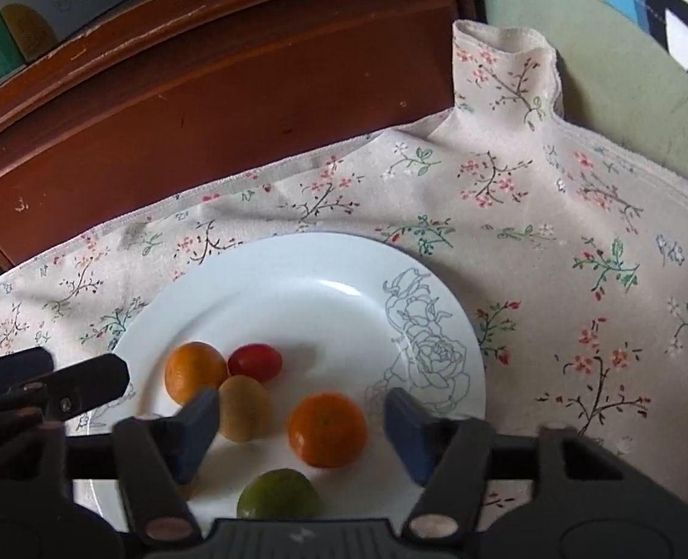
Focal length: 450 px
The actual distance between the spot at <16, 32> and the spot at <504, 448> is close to 33 centimeters.
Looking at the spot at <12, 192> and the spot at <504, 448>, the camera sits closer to the spot at <504, 448>.
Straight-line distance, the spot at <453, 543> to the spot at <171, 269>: 28 centimeters.
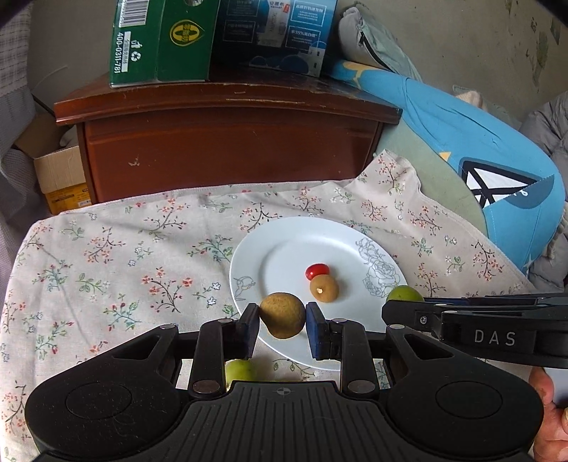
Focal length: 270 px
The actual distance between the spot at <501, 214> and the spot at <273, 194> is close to 32 centimeters.
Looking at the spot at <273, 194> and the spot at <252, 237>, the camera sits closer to the spot at <252, 237>.
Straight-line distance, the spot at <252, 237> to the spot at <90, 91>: 27 centimeters.
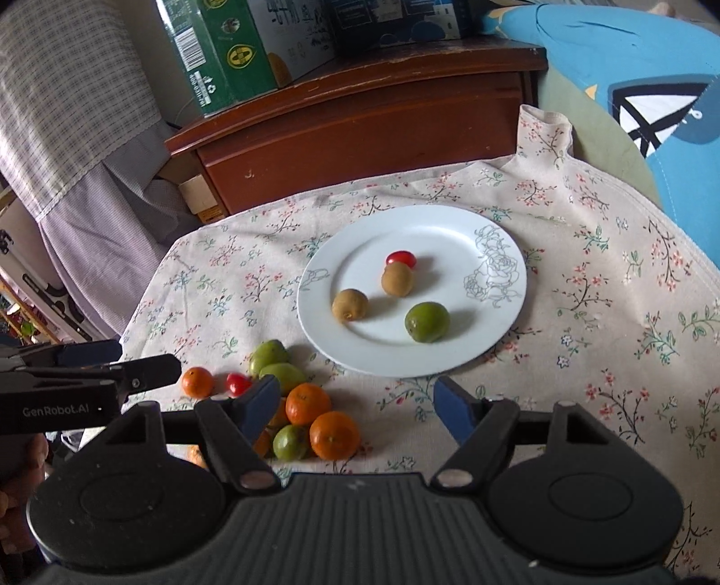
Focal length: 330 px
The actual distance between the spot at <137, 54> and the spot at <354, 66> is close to 64 centimeters.
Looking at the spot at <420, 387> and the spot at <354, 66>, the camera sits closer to the spot at <420, 387>.
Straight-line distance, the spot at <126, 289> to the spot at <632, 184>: 83 centimeters.
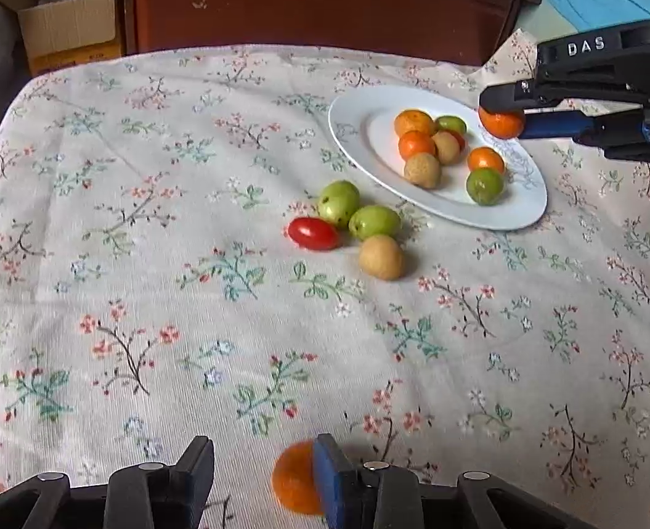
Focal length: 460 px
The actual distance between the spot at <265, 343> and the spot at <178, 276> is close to 7 centimeters.
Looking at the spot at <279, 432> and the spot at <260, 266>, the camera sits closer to the spot at <279, 432>.
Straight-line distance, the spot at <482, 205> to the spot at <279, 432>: 25 centimeters.
